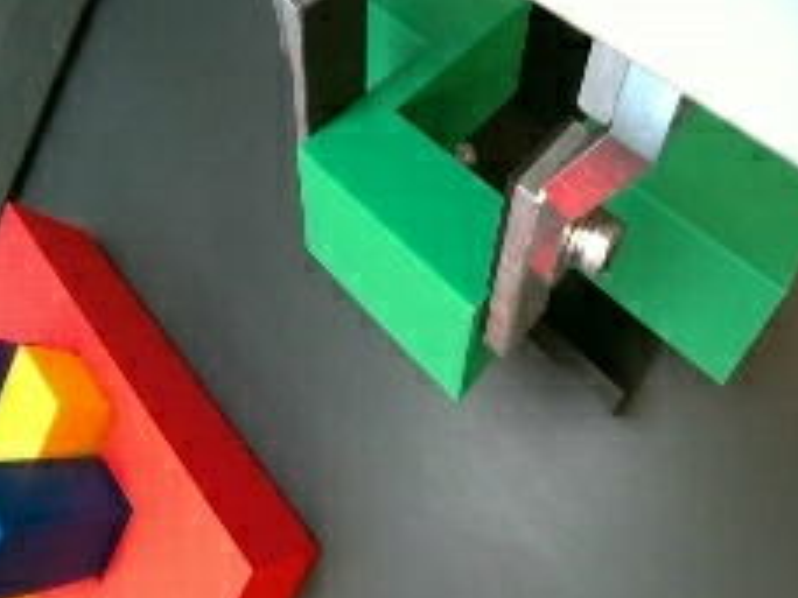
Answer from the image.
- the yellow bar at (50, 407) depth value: 237 mm
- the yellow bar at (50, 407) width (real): 47 mm
